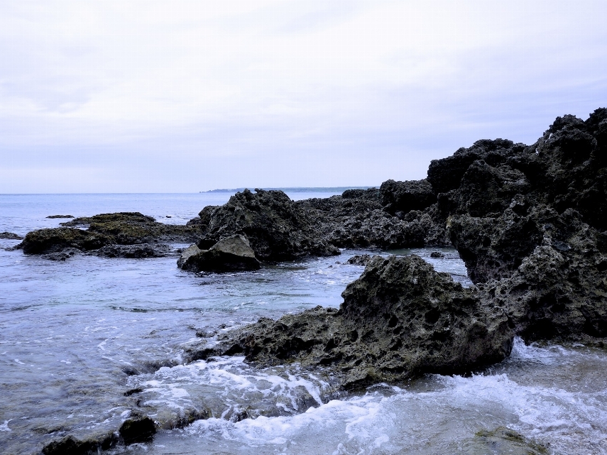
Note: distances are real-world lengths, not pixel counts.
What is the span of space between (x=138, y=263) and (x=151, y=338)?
10305 millimetres

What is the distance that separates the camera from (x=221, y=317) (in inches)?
374

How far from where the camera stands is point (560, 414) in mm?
4808

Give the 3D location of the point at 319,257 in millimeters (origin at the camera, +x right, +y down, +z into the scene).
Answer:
(623, 1146, 18902)

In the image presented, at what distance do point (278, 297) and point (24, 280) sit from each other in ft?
26.0

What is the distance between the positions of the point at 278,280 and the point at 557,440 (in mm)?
10161

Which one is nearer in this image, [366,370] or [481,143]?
[366,370]

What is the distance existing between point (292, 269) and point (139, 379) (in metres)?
10.1

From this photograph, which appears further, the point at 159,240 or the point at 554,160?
the point at 159,240

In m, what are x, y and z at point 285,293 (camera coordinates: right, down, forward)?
(-0.45, 1.60, 11.93)

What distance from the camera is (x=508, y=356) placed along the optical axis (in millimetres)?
6554

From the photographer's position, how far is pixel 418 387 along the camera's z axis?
5712 millimetres

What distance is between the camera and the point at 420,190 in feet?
90.0

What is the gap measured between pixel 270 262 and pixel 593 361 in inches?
491

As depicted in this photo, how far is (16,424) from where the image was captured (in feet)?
15.8

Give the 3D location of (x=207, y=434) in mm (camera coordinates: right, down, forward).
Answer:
(-933, 2009, 4771)

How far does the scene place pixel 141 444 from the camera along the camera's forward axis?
14.9ft

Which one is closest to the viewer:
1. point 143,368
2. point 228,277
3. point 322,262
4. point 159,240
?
point 143,368

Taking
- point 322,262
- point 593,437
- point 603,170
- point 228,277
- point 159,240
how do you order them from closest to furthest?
point 593,437
point 603,170
point 228,277
point 322,262
point 159,240

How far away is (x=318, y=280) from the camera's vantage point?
546 inches

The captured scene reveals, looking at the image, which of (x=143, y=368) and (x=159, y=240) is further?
(x=159, y=240)

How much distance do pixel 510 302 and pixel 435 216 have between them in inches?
678

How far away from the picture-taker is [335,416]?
16.7 feet
